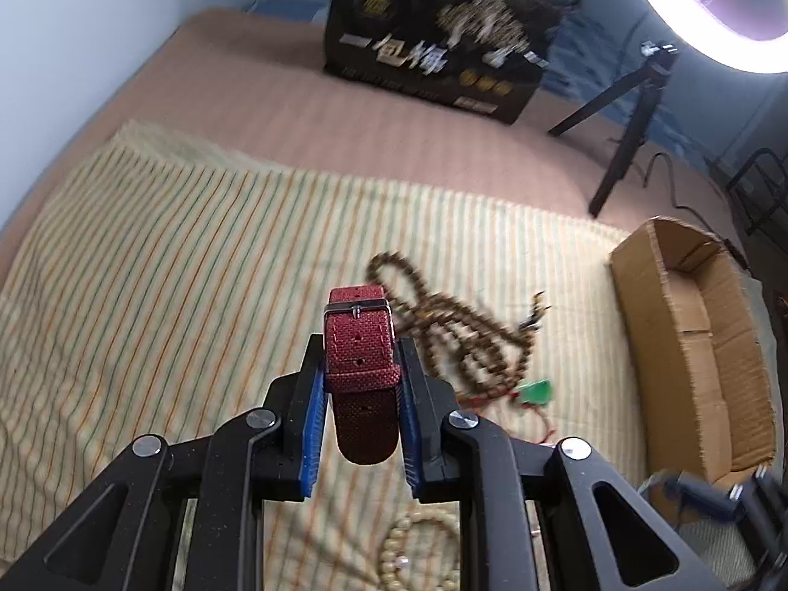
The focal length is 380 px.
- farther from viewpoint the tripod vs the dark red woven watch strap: tripod
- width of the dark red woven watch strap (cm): 2.0
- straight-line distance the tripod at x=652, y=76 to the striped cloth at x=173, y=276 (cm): 45.6
